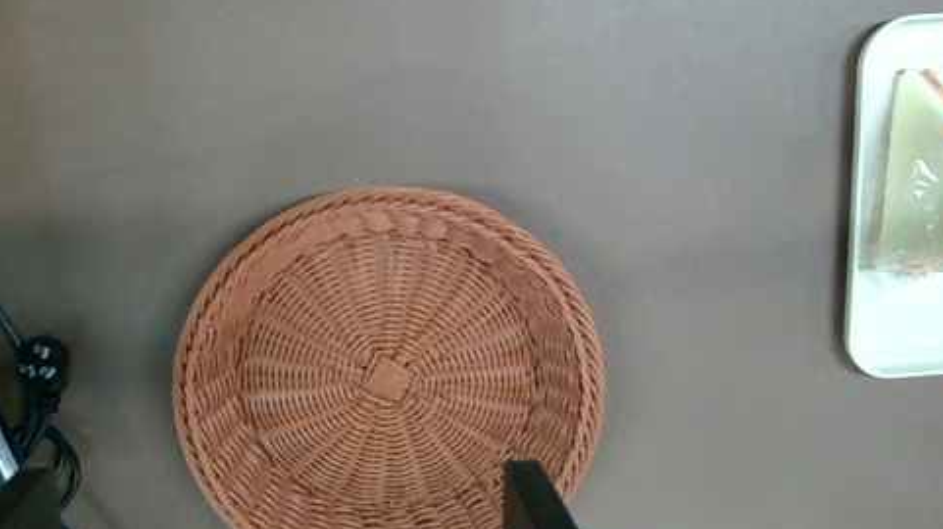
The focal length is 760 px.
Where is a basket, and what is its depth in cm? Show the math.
Position in the image: (389, 345)
Edges: (230, 522), (544, 247)
Size in pixels = sqrt((544 - 230)^2 + (522 - 247)^2) = 417 px
True size ≈ 29.1 cm
Distance = focal length * true size / size in pixels = 760 * 29.1 / 417 = 53.0 cm
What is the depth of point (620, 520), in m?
0.599
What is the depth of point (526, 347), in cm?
55.4
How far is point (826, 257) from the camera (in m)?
0.561
